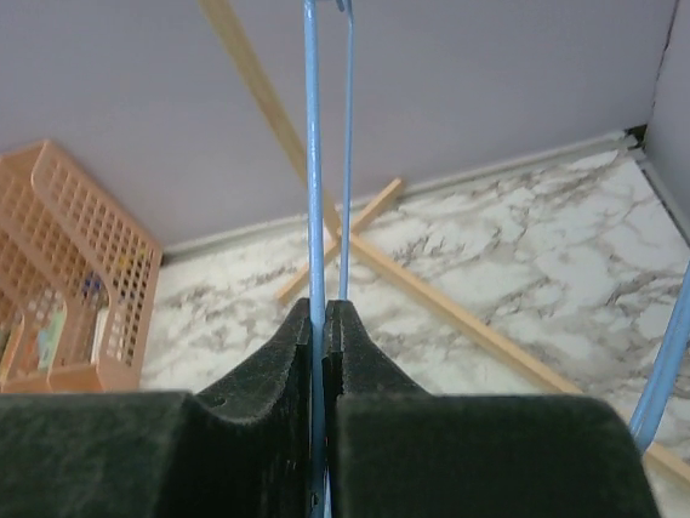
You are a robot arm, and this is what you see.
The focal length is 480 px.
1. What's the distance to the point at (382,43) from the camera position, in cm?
58.5 centimetres
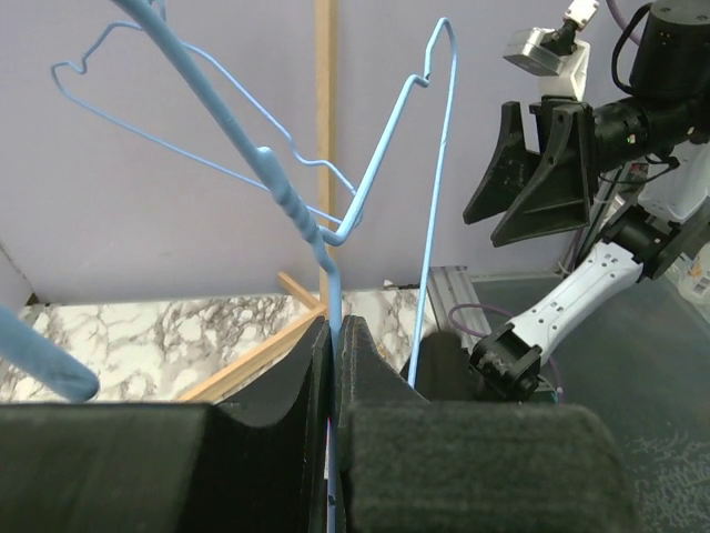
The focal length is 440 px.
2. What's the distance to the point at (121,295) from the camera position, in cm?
84.3 centimetres
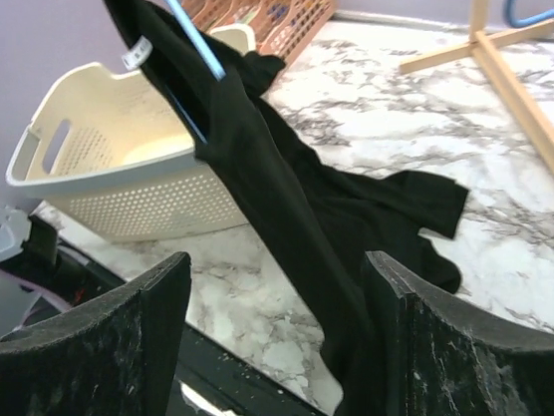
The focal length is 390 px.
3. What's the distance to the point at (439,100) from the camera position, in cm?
66.2 centimetres
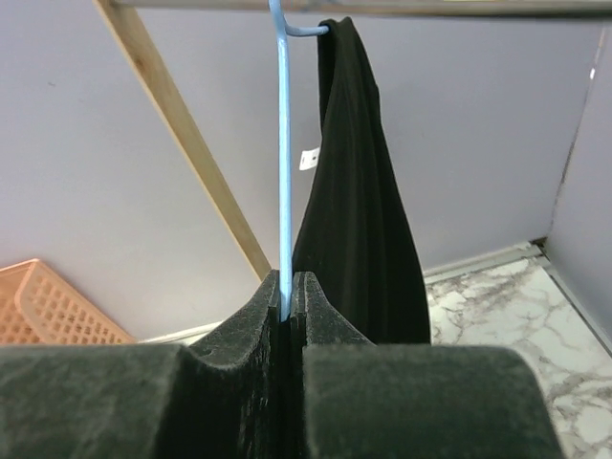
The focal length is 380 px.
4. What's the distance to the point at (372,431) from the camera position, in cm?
3.0 centimetres
